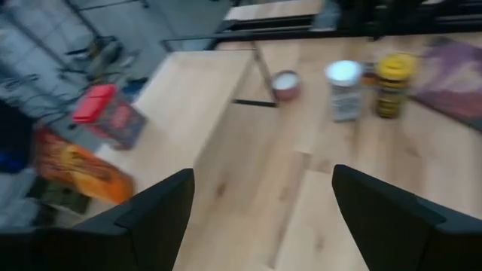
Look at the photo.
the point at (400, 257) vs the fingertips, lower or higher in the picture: lower
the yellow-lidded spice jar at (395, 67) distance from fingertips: 13.1 in
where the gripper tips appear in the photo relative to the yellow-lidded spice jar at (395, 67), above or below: below
